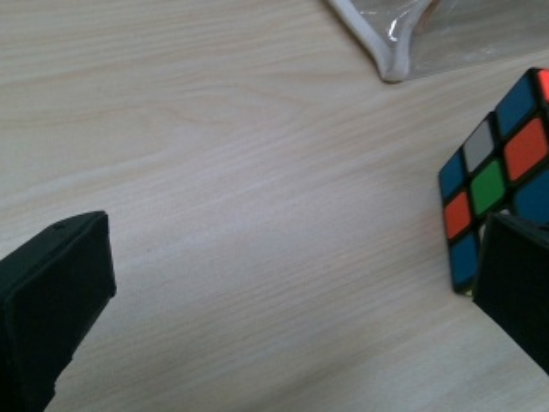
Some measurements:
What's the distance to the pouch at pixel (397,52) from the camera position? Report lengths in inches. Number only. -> 7.5
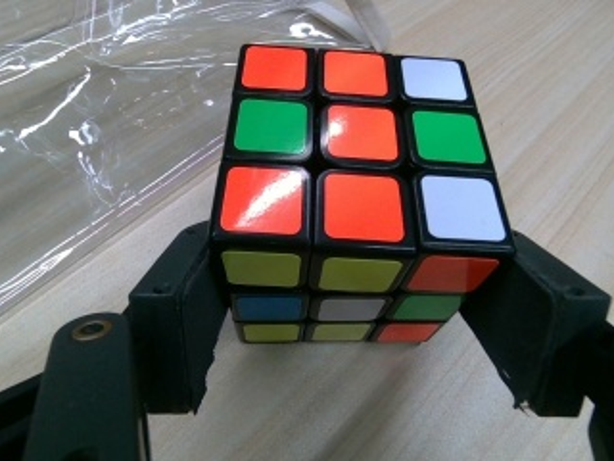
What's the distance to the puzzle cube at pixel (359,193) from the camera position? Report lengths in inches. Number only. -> 3.0
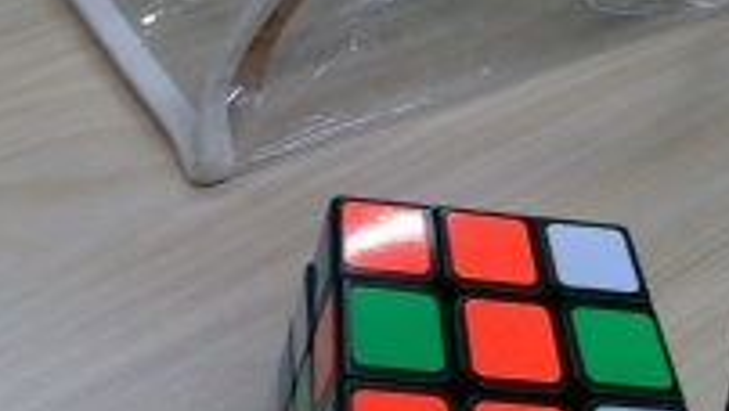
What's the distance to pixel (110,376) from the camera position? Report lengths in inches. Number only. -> 6.6
